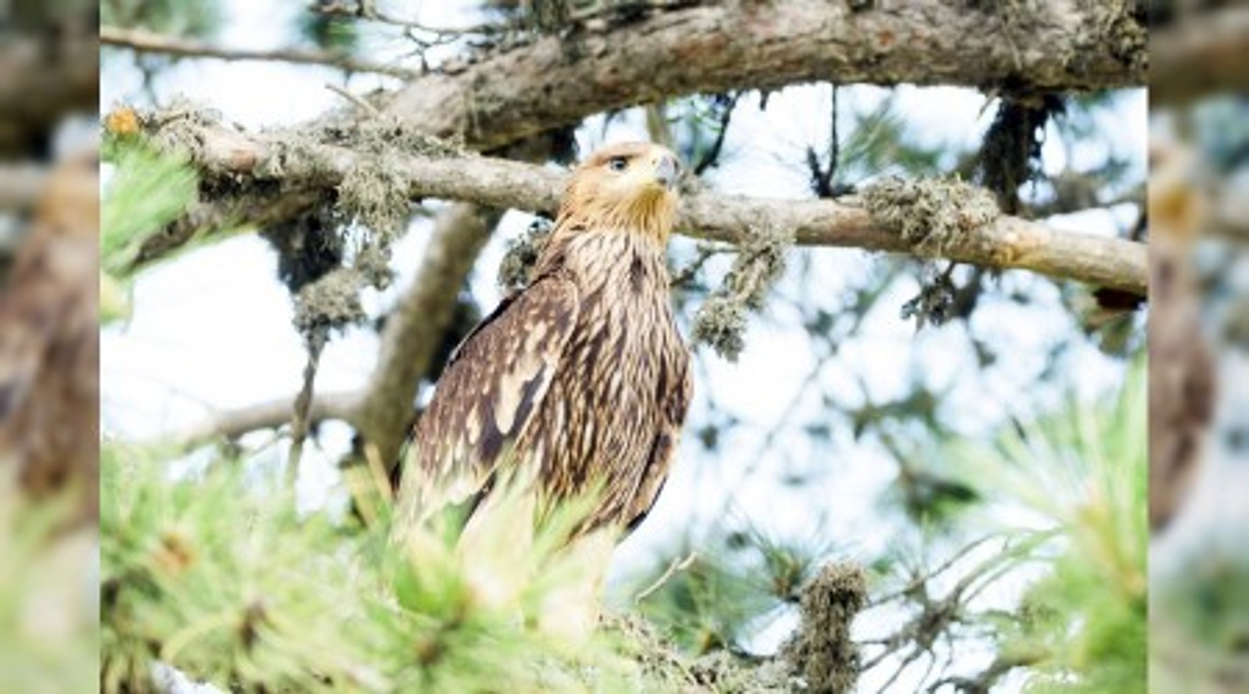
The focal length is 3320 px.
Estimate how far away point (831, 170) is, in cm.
436.3
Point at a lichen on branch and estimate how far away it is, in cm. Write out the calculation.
Position in the image: (742, 290)
Endpoints: (709, 345), (781, 229)
Span in pixels = √((781 − 709)² + (345 − 229)²) = 137 px
Physical span ≈ 16.5 cm
Depth = focal length × physical span ÷ span in pixels = 3320 × 16.5 ÷ 137 = 399.9 cm
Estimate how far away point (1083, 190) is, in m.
4.838
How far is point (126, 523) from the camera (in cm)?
300.3
